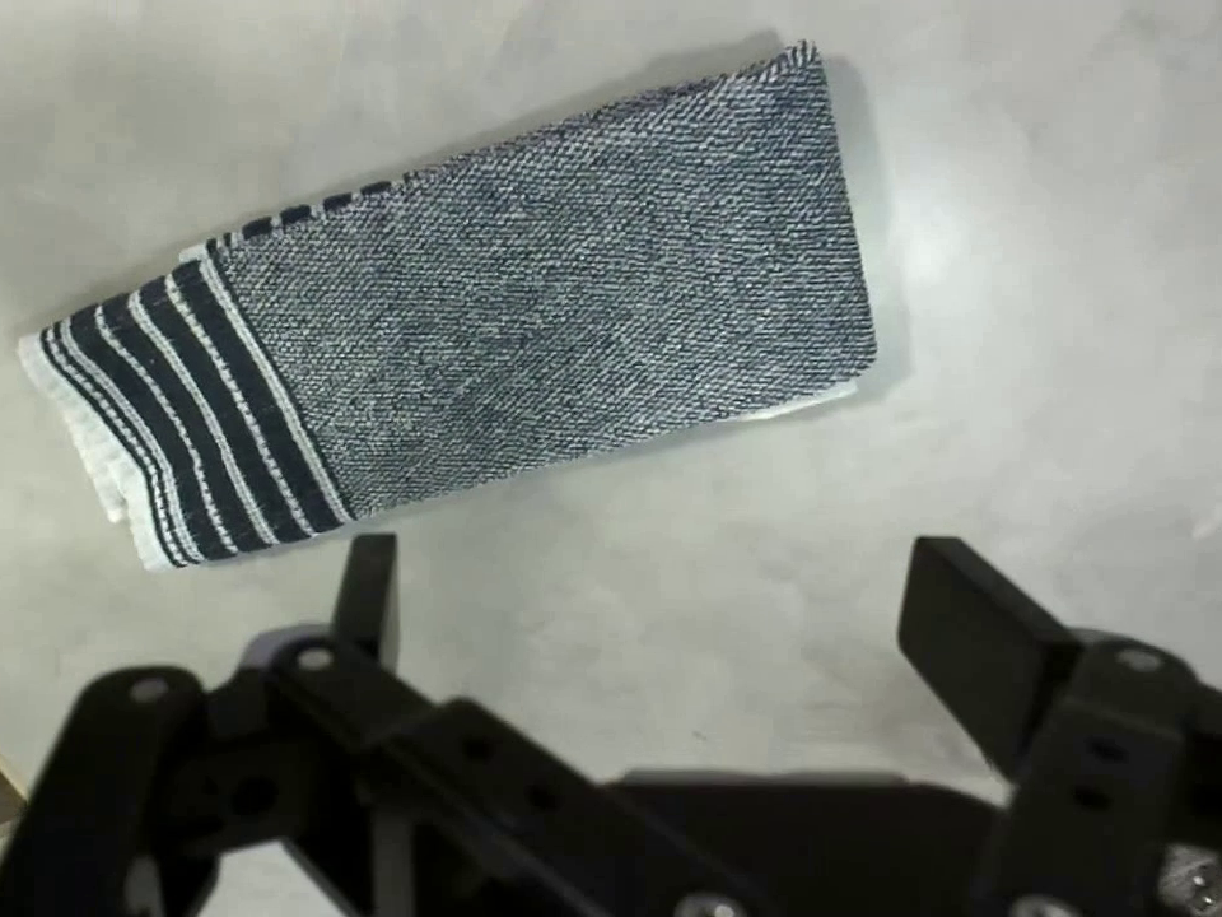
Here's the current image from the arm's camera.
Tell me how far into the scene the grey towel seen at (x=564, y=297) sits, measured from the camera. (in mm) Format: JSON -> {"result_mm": 437}
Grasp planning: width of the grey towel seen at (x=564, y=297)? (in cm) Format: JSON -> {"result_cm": 15.4}
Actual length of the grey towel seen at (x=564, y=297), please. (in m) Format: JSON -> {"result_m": 0.394}
